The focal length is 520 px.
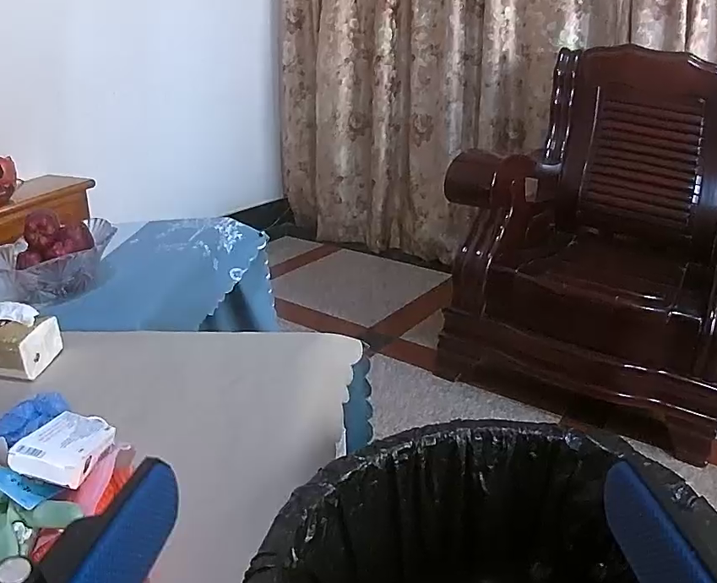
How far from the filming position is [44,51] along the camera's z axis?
1592 mm

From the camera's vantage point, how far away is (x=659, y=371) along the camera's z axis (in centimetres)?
102.7

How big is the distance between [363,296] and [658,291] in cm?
112.0

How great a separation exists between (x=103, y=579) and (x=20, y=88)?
2.114 meters

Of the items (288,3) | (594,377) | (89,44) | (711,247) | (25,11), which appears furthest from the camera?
(288,3)

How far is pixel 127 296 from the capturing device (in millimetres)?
796

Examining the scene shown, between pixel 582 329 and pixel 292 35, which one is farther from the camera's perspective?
pixel 292 35

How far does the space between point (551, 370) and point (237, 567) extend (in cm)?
104.8

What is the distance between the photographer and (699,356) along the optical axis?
3.161 feet

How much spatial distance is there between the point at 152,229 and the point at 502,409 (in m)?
0.980

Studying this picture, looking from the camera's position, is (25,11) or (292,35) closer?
(25,11)

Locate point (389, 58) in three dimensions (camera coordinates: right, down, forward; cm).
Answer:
(12.3, -101.0, 208.9)

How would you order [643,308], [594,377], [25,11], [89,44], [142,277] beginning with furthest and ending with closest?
1. [89,44]
2. [25,11]
3. [594,377]
4. [643,308]
5. [142,277]

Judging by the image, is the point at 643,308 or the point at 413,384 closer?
the point at 643,308

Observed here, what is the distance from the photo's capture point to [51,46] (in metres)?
1.608

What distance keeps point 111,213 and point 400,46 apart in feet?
4.729

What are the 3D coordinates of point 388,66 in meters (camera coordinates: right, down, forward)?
(0.116, -0.978, 2.102)

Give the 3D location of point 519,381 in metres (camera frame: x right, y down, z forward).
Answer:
(0.454, 0.252, 1.400)

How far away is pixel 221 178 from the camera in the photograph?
251.7 cm

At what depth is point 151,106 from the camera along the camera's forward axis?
2.082 metres

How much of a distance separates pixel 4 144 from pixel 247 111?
1.280 m

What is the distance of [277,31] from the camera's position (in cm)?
252.7

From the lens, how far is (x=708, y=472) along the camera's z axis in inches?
38.16
